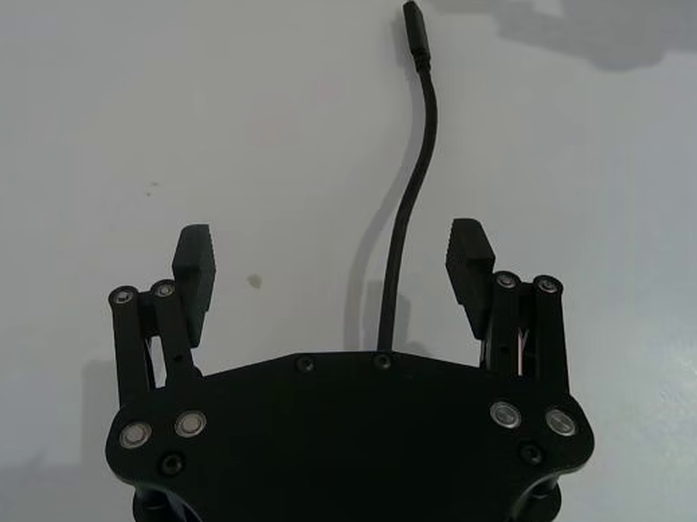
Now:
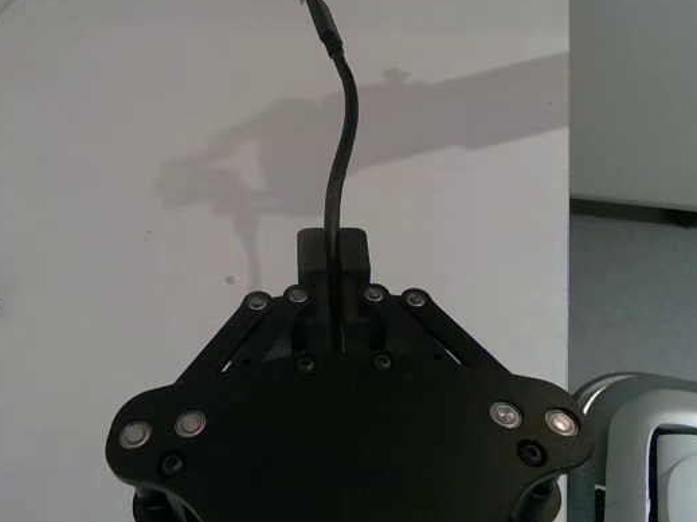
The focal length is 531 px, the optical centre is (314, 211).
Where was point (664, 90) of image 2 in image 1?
out of view
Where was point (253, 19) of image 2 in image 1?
out of view
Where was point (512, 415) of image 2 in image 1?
on the gripper
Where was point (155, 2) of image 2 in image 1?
out of view
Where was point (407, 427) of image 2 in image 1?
on the gripper
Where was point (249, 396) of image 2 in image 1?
on the gripper
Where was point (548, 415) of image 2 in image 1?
on the gripper
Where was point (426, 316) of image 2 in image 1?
on the gripper
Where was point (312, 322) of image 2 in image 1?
moved
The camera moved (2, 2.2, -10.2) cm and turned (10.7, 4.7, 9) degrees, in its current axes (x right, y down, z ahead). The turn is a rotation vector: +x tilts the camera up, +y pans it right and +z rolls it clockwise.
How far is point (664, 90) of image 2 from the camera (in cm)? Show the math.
Match in image 1: out of view, so can't triangulate
Estimated depth ≈ 80.6 cm
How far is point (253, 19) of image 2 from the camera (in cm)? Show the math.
Match in image 1: out of view, so can't triangulate
Estimated depth ≈ 41.7 cm
